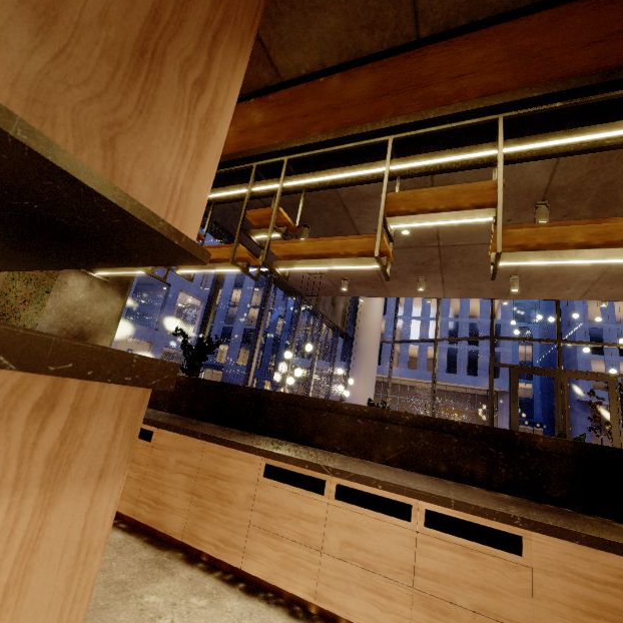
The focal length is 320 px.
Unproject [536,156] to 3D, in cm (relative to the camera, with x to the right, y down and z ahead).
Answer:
(203, -140, 292)

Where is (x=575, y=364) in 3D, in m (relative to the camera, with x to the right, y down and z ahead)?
(25.09, 5.01, 30.62)

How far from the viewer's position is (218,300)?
55.7 m

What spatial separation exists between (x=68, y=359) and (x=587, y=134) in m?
3.54

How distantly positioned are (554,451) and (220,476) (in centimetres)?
218

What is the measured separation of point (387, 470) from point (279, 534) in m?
0.79

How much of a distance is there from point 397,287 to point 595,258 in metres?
6.78

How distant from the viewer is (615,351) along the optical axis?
29255 millimetres

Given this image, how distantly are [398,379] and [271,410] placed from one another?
37.2 metres

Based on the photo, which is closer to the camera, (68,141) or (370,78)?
(68,141)

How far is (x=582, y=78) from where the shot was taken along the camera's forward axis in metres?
2.32

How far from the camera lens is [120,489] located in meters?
1.03

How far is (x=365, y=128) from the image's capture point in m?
2.98

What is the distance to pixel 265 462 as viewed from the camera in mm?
2116

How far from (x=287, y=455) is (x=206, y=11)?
2287 mm

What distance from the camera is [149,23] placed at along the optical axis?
1066 millimetres

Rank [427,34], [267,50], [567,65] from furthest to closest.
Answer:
[267,50]
[427,34]
[567,65]

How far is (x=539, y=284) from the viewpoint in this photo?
740cm

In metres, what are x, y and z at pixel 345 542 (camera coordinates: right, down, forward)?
(0.19, 1.29, 1.79)

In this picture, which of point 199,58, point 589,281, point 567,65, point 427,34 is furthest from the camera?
point 589,281

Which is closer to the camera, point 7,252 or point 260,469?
point 7,252

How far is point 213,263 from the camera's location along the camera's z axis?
3668 millimetres

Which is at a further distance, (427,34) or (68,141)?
(427,34)
